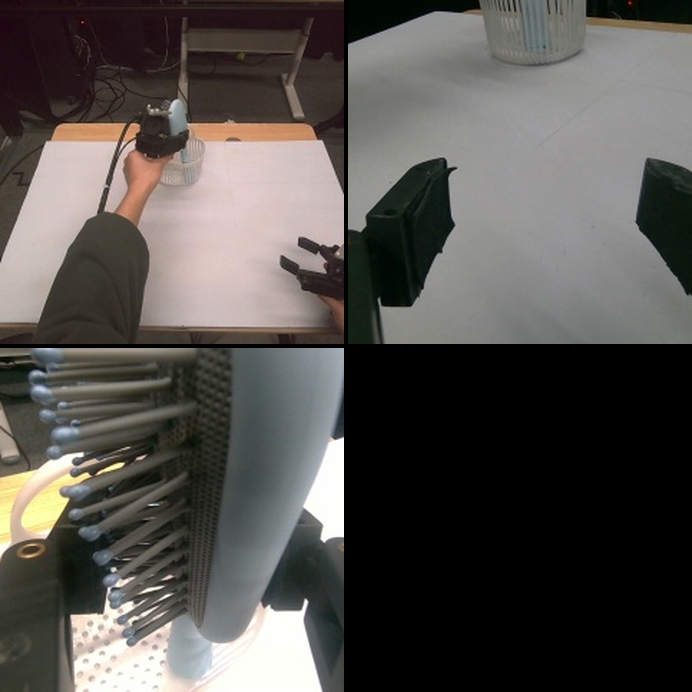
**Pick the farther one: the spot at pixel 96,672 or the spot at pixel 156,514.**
The spot at pixel 96,672.

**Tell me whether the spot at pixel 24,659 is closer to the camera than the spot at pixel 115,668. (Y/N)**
Y.

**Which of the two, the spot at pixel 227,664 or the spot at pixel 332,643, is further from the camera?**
The spot at pixel 227,664.

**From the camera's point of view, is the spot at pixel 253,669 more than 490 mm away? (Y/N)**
N.

